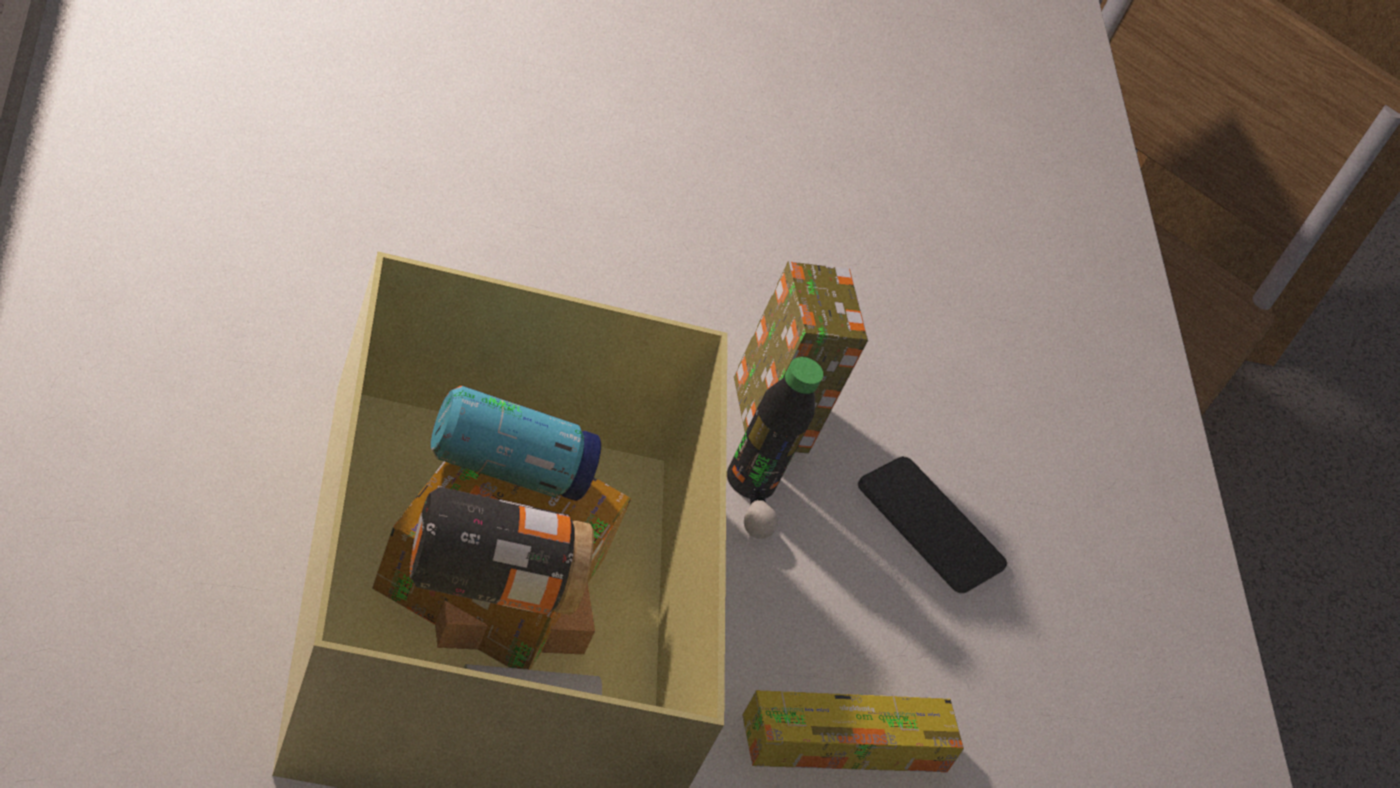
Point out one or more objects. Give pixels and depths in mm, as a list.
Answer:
- bulb (760, 516): 1999 mm
- box (805, 329): 1982 mm

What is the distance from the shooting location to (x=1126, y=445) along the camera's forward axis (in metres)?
2.250

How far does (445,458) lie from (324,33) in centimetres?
65.5

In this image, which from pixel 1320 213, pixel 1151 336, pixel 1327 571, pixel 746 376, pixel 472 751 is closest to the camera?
pixel 472 751

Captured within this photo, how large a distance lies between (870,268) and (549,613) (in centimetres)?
66.9

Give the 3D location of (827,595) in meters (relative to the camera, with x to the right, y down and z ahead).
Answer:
(0.111, 0.176, 2.000)

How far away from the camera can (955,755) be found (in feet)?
6.202

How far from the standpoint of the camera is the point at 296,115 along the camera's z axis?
2.199 m

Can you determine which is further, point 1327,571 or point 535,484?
point 1327,571

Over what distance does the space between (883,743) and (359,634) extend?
432 mm

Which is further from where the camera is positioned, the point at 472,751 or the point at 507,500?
the point at 507,500

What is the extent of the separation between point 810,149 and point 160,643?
0.949 m

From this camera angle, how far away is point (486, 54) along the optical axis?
234.7 cm

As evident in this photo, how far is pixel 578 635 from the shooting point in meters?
1.849

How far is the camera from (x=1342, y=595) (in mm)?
3516

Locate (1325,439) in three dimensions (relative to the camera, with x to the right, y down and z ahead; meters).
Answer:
(1.024, 0.075, 3.752)

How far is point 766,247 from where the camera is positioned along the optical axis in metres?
2.281

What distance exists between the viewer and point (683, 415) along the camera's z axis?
199.9 cm
